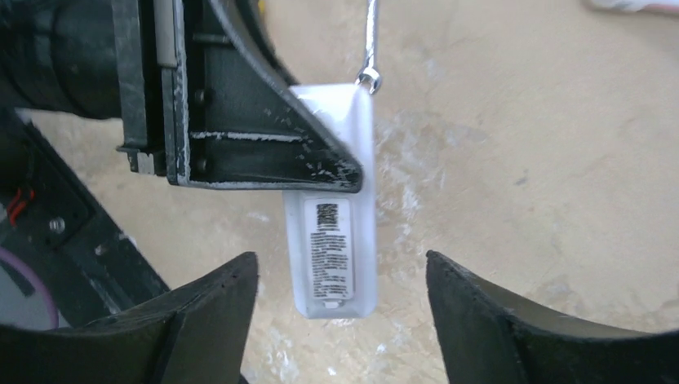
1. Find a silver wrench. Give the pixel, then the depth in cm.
(x=369, y=38), 35.3 centimetres
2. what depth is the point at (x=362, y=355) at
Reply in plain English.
Estimated at 34.1 centimetres.
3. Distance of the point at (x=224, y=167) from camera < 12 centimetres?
no
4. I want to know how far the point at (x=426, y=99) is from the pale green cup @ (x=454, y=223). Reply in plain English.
I can't see the pale green cup here.
